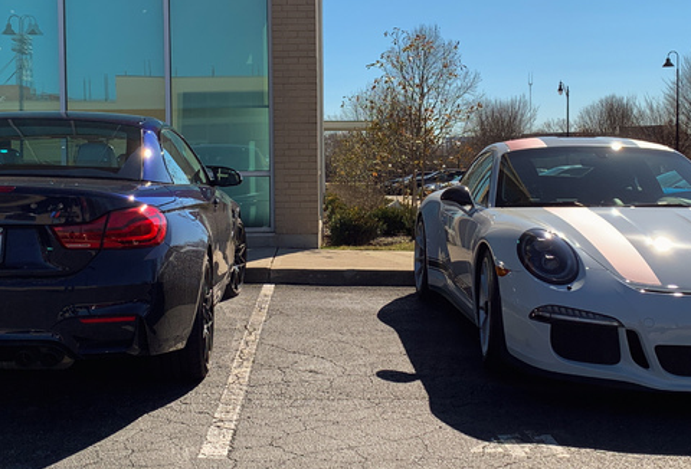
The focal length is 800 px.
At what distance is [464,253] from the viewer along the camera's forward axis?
16.8 ft

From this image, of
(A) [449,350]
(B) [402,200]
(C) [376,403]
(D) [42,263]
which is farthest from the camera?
(B) [402,200]

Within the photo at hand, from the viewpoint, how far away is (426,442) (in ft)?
11.3

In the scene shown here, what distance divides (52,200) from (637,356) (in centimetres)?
266

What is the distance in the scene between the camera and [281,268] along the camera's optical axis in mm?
7944

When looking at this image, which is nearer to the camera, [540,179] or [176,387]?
[176,387]

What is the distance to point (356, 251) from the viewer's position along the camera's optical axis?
961 centimetres

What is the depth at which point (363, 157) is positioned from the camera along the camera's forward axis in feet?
57.9

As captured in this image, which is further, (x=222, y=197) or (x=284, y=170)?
(x=284, y=170)

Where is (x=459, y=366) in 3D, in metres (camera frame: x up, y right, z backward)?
(-0.77, 0.67, -4.71)

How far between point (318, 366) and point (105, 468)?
175 centimetres

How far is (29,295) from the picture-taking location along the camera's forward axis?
3.32 m

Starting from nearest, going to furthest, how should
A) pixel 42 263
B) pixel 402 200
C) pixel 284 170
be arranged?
pixel 42 263
pixel 284 170
pixel 402 200

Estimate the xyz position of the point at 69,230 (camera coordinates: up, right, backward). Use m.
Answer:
(0.02, -1.18, -3.40)

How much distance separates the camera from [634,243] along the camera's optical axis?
13.1 ft

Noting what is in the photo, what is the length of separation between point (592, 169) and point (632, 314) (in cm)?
183

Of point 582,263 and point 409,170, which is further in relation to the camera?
point 409,170

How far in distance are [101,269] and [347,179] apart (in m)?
15.2

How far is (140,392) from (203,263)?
0.74 m

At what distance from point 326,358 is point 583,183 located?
1967mm

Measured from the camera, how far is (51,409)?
12.6ft

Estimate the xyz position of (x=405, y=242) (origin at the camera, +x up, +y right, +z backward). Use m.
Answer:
(-0.12, 0.89, -11.89)

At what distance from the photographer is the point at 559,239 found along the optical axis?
13.2ft
